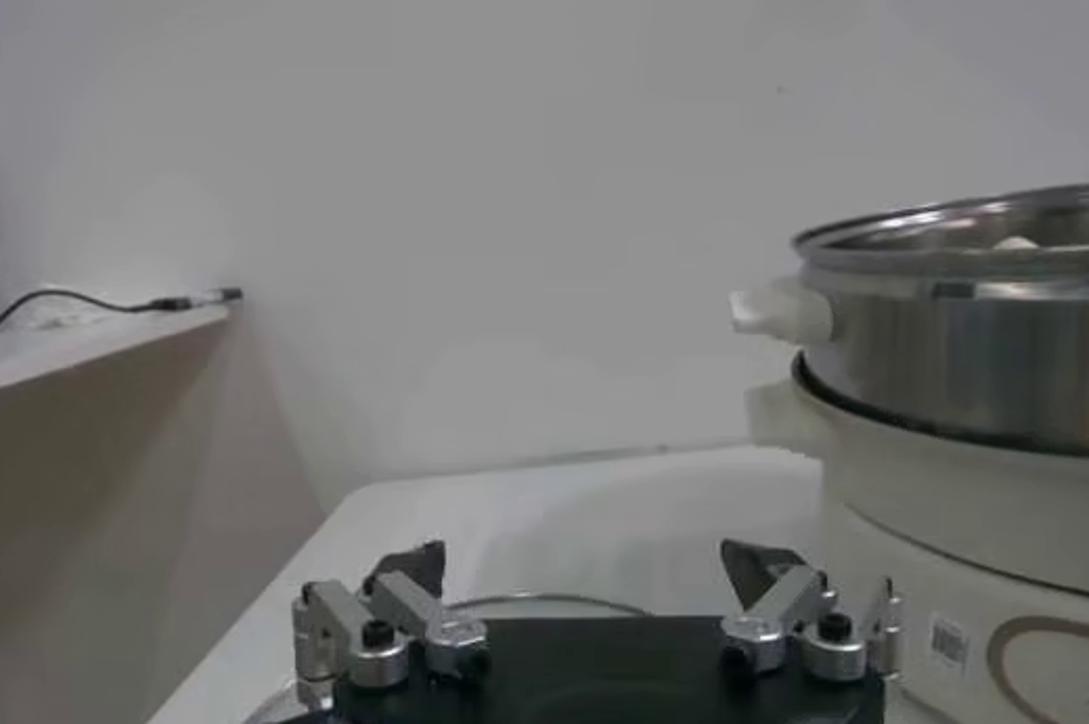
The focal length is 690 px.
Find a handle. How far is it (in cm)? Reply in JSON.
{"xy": [782, 310], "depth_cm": 33.2}
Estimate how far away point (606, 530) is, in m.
0.56
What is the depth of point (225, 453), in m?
0.76
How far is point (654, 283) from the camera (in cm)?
65.6
